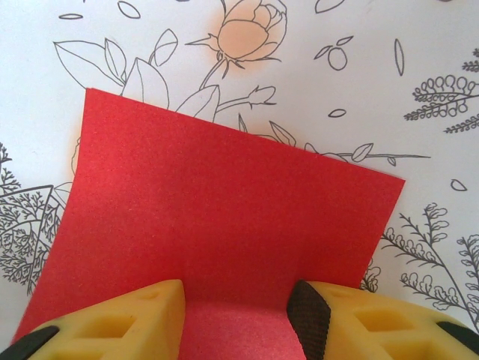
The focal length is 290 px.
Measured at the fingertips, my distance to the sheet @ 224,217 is 26mm.
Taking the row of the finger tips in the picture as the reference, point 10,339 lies below it.
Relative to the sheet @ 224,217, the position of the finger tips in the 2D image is lower.
